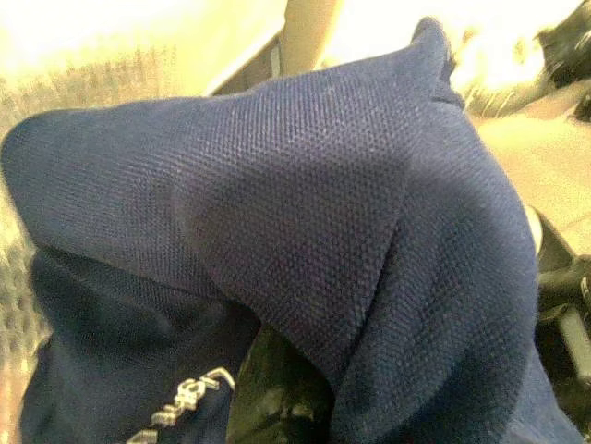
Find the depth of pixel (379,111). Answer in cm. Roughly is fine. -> approx. 6 cm
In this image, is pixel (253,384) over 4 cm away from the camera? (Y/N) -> Y
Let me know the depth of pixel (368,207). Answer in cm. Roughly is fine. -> approx. 6 cm
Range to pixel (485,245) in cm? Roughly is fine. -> approx. 6 cm
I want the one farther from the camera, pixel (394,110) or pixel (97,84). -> pixel (97,84)
